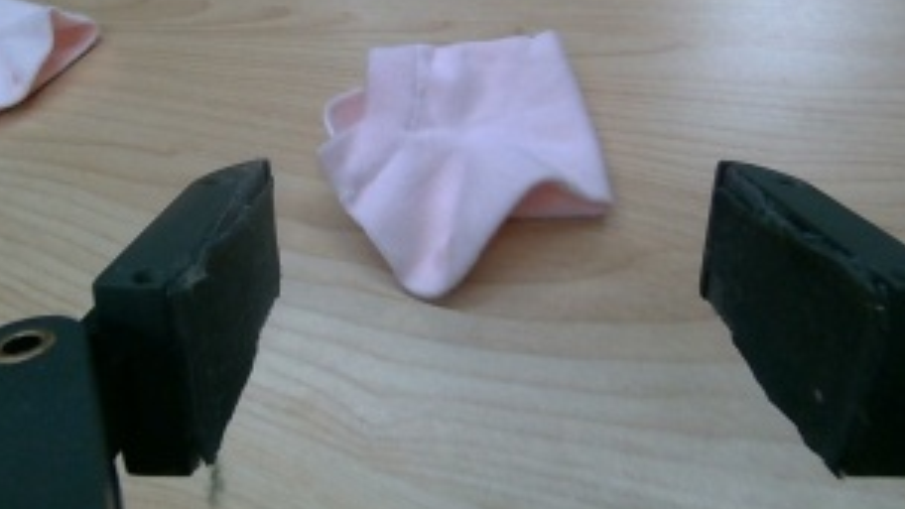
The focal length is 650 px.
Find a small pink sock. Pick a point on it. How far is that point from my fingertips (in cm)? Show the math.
Where the fingertips would meet: pixel (490, 203), depth: about 11.2 cm
Small pink sock: pixel (459, 150), depth: about 21.9 cm
Ahead = object depth - fingertip depth = 21.9 - 11.2 = 10.7 cm
Right of the fingertips: about -0.2 cm
Down from the fingertips: about -1.2 cm
Total distance = sqrt(ahead^2 + right^2 + down^2) = sqrt(10.7^2 + (-0.2)^2 + (-1.2)^2) = 10.8 cm
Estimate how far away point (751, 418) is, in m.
0.161
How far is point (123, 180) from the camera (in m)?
0.259
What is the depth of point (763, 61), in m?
0.239
